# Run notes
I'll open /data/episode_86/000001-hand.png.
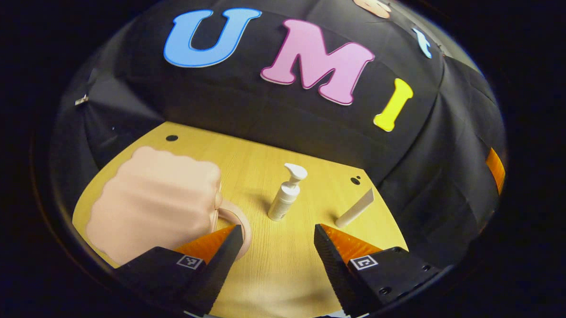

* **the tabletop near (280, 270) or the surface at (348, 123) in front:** tabletop near (280, 270)
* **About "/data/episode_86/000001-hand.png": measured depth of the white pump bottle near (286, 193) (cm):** 31.5
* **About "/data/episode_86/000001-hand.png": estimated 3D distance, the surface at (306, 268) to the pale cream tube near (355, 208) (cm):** 21.8
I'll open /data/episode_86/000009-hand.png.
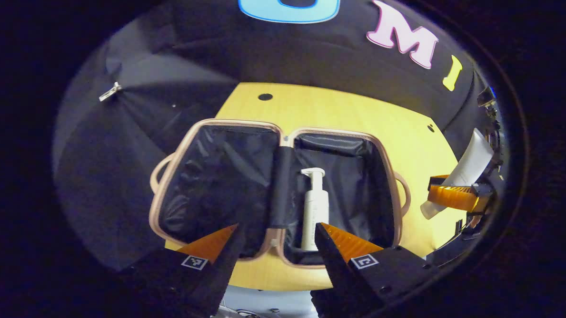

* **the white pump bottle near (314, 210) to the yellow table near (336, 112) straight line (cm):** 40.0
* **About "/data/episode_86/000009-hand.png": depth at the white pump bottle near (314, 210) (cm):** 26.0
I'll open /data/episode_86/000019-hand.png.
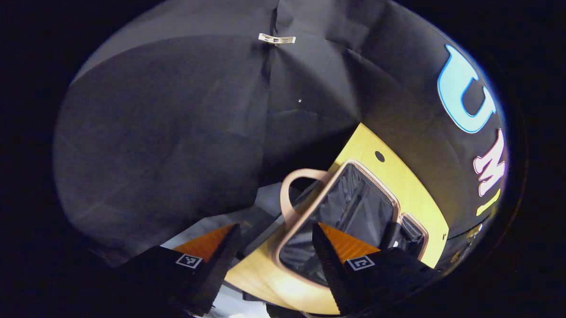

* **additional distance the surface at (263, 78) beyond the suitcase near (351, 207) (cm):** 9.6
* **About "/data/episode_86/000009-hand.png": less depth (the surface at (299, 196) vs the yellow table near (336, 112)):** surface at (299, 196)
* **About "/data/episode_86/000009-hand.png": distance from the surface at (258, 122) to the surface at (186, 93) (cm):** 45.1
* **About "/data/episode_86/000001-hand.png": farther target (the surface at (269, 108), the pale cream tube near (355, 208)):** surface at (269, 108)
